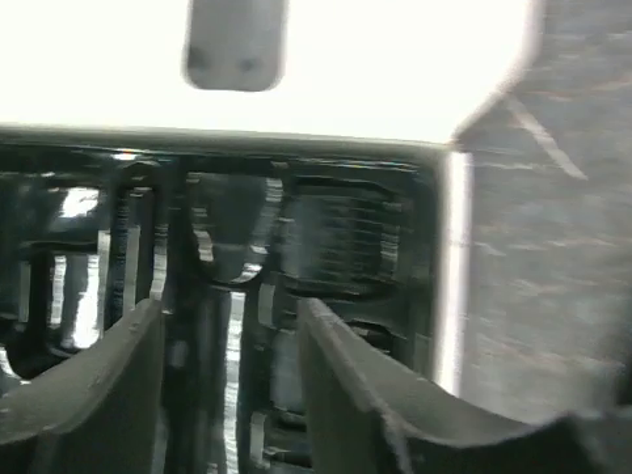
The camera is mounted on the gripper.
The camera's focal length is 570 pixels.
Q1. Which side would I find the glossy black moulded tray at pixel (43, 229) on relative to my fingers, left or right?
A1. left

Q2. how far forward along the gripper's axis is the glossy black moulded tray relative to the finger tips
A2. 11.5 centimeters

